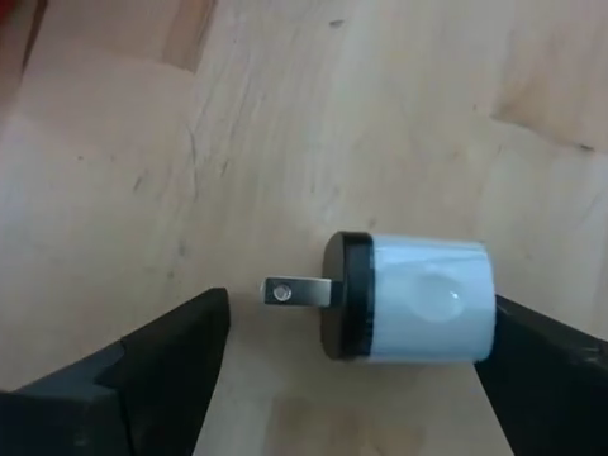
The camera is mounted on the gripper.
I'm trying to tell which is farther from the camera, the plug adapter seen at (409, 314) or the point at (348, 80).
the point at (348, 80)
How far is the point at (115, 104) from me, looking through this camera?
11.5 cm
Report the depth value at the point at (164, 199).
11.4 cm
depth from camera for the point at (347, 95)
12.2 cm
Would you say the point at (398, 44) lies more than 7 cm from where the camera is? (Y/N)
Y
